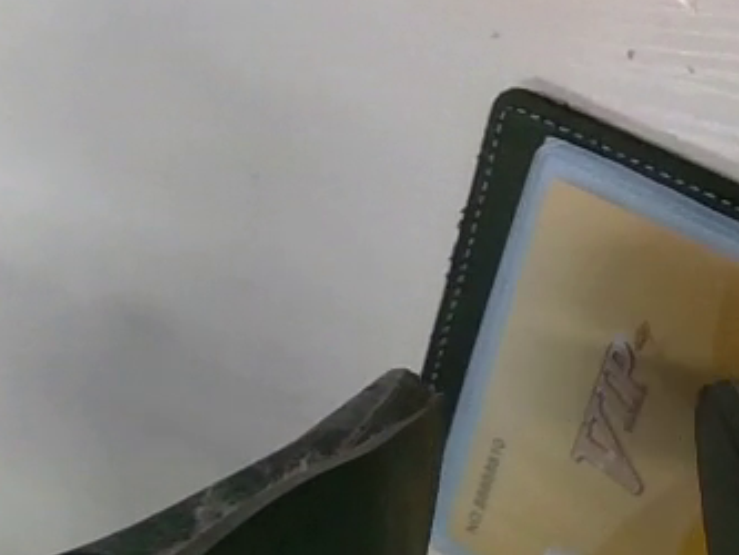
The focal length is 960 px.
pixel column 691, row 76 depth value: 16.0 centimeters.
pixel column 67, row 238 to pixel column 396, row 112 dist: 11.7 centimeters.
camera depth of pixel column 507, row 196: 18.3 centimeters.
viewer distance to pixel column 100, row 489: 29.8 centimeters.
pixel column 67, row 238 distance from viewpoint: 27.8 centimeters.
